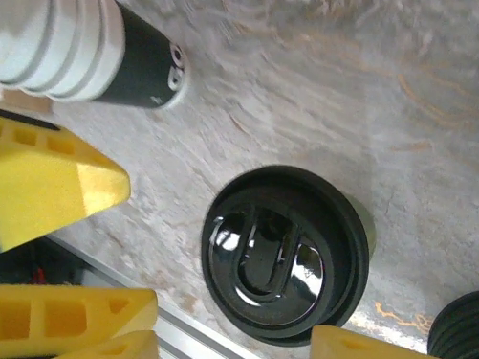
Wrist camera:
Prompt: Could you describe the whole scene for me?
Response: A cup with a black plastic lid stands on a grey, marble-patterned surface, seen from above. A stack of white and dark paper cups lies at the upper left, and part of a ridged black object shows at the lower right. Yellow gripper fingers reach in from the left and bottom edges.

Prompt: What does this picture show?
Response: It shows a view from above of a black-lidded cup on a marbled grey surface, with stacked paper cups nearby and yellow gripper fingers at the edges.

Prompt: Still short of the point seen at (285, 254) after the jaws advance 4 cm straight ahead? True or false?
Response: True

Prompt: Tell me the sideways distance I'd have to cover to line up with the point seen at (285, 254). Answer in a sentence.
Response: Measured sideways from the fingers, the position of the point seen at (285, 254) is 2.3 cm right.

